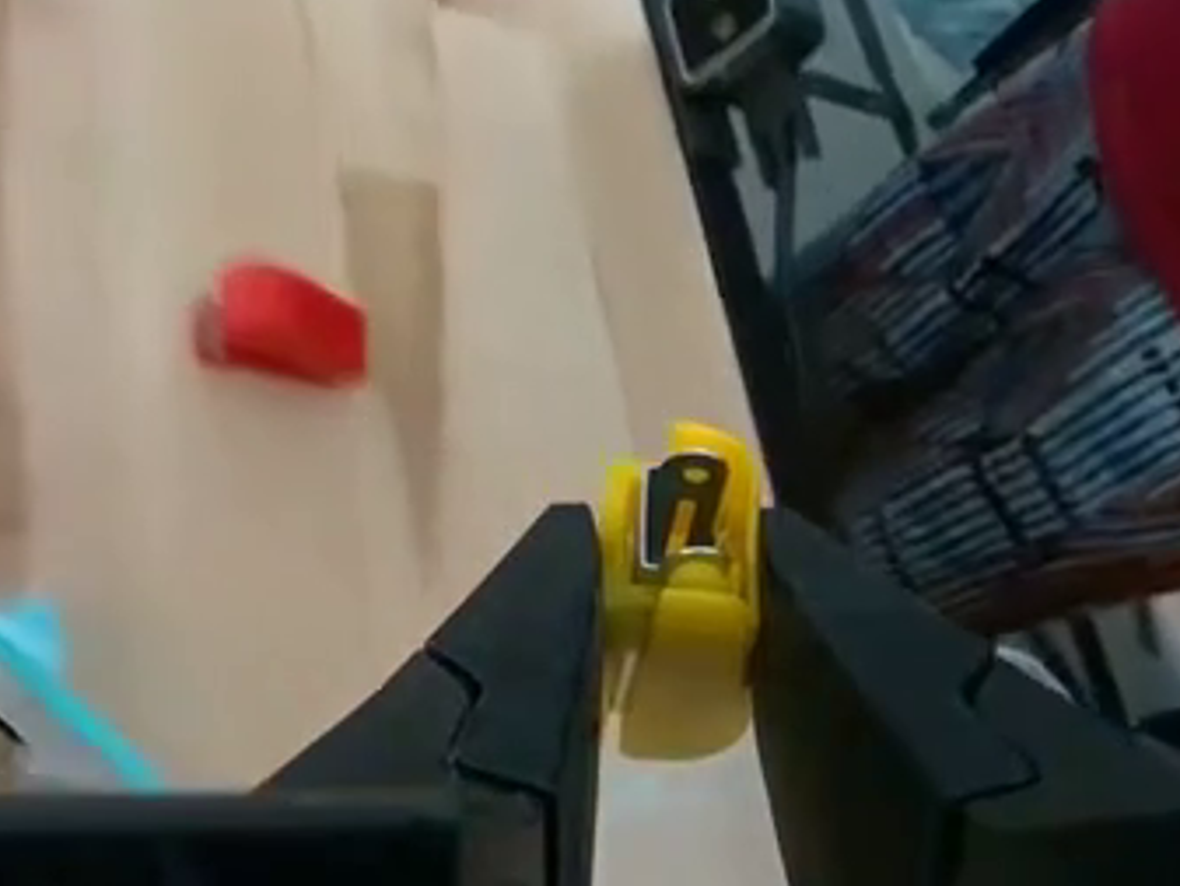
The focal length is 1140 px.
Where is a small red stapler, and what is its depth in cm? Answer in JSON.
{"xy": [285, 323], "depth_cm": 25.7}
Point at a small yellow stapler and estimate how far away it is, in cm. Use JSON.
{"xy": [681, 579], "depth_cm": 9.3}
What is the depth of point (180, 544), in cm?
24.4
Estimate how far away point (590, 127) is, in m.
0.378
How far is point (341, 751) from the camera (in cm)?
6.3
